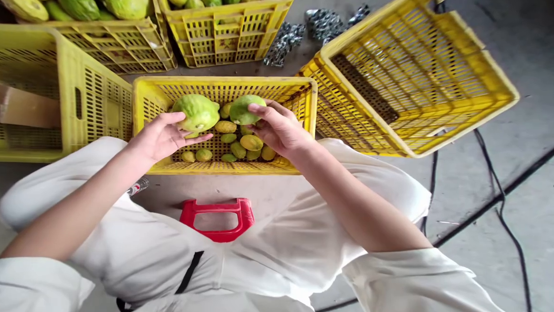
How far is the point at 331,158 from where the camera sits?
0.241 meters

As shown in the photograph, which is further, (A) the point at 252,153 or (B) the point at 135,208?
(A) the point at 252,153

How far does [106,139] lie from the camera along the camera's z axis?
28.0 centimetres

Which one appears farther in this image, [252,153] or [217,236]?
[252,153]

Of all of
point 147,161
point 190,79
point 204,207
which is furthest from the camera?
point 204,207

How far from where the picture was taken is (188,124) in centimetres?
17.7

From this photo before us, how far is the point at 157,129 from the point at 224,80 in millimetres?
313

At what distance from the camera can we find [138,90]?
0.294 m

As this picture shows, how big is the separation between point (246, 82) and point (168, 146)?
32.8 centimetres

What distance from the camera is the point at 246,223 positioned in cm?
50.9

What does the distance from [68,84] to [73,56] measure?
9.3 centimetres

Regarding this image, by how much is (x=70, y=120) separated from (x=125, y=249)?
418 millimetres

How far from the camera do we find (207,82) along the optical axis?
362 millimetres

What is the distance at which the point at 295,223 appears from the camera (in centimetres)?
32.5

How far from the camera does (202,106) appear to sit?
0.177m

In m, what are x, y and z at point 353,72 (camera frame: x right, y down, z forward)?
(0.296, -0.464, 0.794)

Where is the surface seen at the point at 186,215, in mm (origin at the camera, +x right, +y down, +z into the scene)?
(-328, 304, 484)

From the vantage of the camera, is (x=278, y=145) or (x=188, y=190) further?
(x=188, y=190)

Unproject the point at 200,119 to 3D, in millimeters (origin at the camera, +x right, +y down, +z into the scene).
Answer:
(-99, -67, 180)

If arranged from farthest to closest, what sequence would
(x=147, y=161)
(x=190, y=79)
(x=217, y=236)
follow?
(x=217, y=236)
(x=190, y=79)
(x=147, y=161)

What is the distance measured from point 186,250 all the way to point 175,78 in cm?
55.0

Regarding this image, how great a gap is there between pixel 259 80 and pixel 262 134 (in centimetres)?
25.1

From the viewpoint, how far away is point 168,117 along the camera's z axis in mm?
153
